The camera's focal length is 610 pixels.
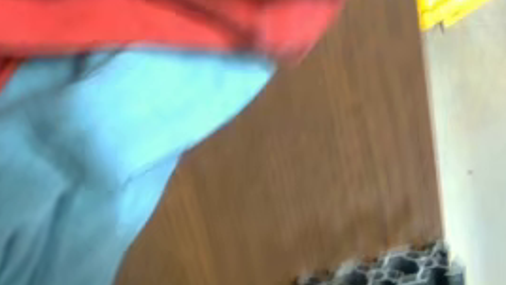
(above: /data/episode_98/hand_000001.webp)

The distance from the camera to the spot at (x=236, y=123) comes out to 22.3 centimeters.
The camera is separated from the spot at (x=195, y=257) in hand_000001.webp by 24.3 centimeters.
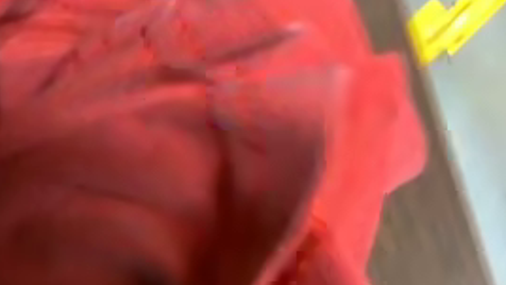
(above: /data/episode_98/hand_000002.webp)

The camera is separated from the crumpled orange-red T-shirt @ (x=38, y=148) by 10.4 centimeters.
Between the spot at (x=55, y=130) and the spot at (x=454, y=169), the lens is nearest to the spot at (x=55, y=130).
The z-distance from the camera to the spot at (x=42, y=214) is 10.5 centimeters.
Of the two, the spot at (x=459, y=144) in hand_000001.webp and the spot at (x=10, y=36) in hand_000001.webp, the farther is the spot at (x=459, y=144) in hand_000001.webp.
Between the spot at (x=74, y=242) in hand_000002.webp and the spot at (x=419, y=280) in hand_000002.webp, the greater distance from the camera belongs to the spot at (x=419, y=280) in hand_000002.webp.
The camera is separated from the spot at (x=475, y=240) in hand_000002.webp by 16.8 centimeters.
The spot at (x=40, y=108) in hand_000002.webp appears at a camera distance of 10.4 centimeters.
